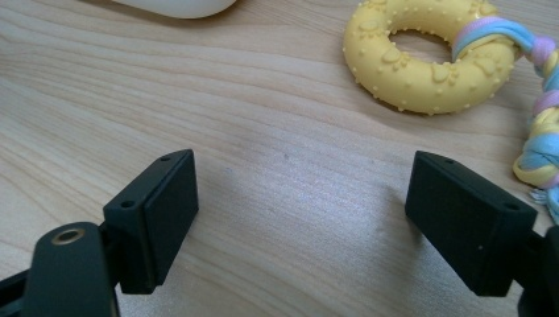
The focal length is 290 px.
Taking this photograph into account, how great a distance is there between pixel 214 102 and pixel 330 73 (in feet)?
0.179

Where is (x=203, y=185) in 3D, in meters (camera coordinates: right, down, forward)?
(-0.028, 0.010, 0.107)

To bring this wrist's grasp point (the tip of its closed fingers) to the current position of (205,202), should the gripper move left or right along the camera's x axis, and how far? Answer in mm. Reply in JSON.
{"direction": "left", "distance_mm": 36}

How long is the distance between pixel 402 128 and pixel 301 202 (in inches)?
2.11

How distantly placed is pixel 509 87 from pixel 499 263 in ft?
0.338

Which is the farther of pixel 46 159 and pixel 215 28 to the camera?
pixel 215 28

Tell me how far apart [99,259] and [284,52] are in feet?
0.384

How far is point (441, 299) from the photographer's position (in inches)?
3.51

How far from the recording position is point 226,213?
0.102 m

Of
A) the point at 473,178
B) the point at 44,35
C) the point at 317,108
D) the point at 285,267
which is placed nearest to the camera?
the point at 473,178

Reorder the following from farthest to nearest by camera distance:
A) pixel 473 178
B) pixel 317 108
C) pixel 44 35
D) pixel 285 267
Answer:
pixel 44 35 > pixel 317 108 > pixel 285 267 > pixel 473 178

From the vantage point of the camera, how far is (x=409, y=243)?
0.319 feet

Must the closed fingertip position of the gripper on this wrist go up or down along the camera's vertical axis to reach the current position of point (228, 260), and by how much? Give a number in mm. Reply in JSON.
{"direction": "down", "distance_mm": 27}

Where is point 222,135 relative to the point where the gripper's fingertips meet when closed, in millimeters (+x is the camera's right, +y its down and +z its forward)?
(-32, -16, 5)

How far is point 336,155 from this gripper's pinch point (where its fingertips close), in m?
0.016

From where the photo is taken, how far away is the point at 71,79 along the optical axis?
0.131 metres

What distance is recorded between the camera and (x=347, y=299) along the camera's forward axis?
89 millimetres

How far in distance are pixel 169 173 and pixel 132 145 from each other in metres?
0.053

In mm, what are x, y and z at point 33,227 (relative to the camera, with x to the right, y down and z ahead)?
(-87, 25, 100)

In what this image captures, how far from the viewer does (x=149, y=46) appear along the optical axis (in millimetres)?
141

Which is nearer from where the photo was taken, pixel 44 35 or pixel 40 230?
pixel 40 230

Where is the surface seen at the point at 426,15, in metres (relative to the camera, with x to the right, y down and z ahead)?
(0.068, -0.066, 0.130)

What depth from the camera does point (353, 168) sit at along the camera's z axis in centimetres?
11.0

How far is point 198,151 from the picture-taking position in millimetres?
114

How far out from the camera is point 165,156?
8.3 centimetres

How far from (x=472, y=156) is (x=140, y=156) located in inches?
5.16

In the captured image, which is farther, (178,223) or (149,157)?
(149,157)
